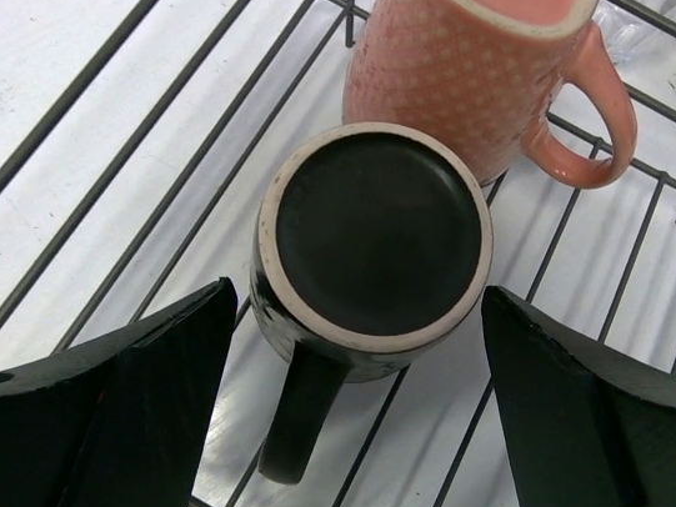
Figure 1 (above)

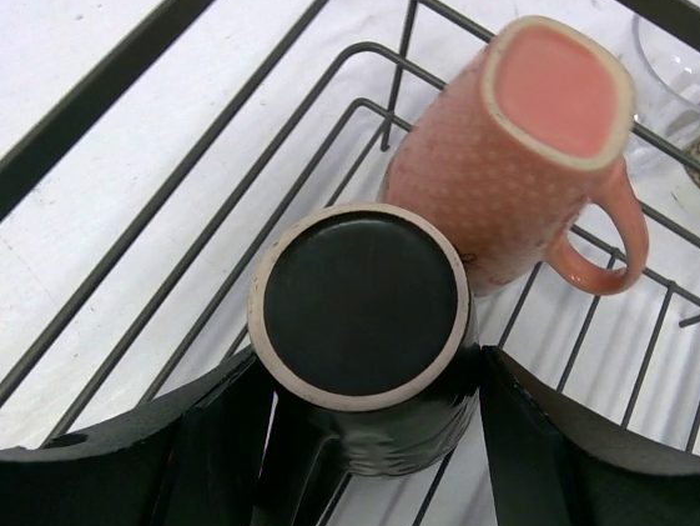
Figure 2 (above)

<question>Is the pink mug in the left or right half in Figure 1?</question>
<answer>right</answer>
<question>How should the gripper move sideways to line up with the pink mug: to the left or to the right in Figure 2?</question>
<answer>right</answer>
